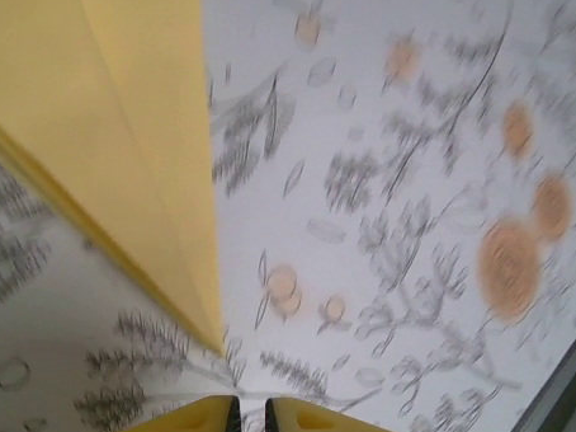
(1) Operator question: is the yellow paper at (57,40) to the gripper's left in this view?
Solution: Yes.
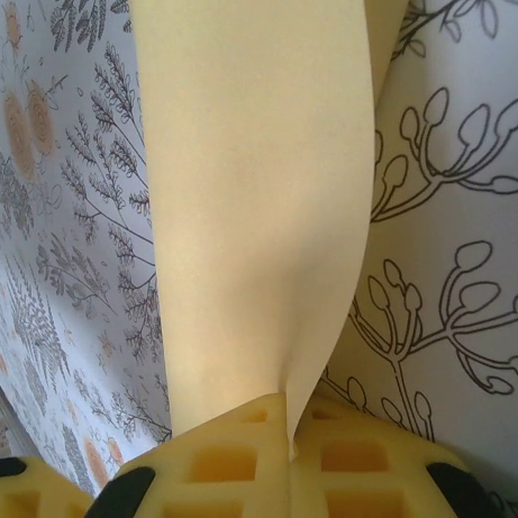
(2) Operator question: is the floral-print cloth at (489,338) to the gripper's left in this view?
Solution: No.
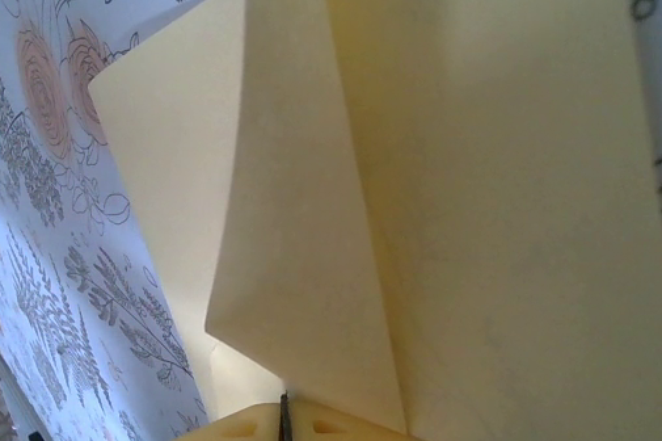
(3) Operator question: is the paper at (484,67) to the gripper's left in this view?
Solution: No.
